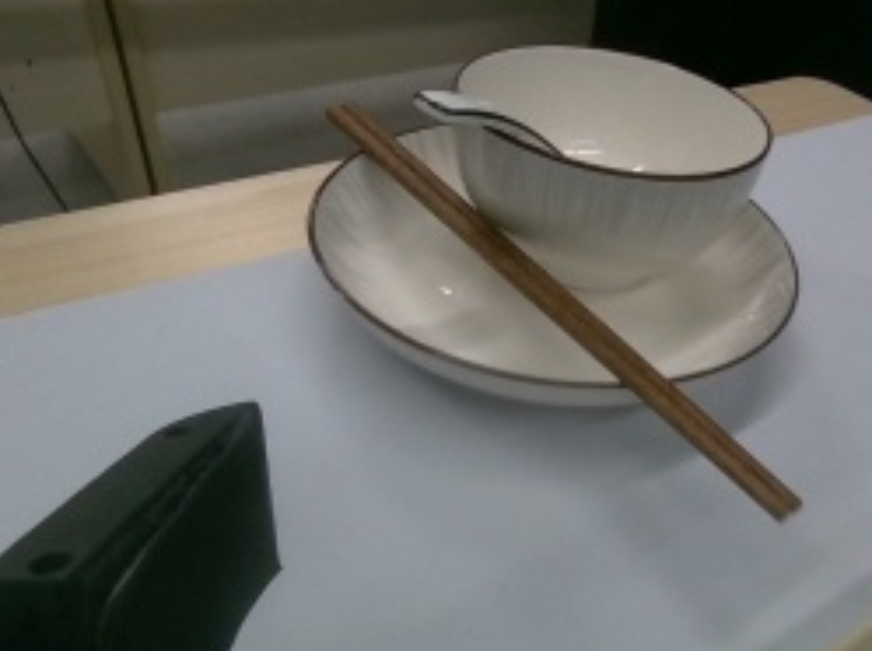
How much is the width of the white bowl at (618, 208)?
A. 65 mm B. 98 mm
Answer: B
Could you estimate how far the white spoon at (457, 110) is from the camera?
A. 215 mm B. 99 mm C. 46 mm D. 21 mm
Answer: A
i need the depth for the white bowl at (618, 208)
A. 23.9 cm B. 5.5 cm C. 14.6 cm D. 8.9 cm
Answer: A
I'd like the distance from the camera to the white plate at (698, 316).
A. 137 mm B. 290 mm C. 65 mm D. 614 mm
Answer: B
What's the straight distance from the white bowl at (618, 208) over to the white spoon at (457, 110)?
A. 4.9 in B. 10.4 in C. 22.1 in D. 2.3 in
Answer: D
